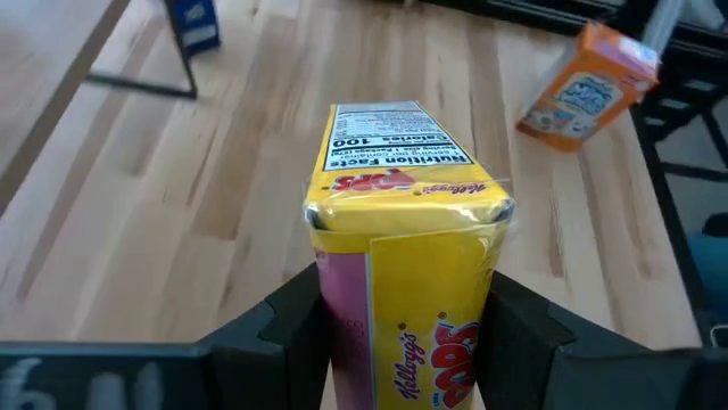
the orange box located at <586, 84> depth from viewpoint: 35.3 centimetres
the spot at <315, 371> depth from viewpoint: 7.6 centimetres
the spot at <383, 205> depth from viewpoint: 7.3 centimetres
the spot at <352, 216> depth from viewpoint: 7.2 centimetres
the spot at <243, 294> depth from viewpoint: 29.7 centimetres
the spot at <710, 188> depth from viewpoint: 175.9 centimetres
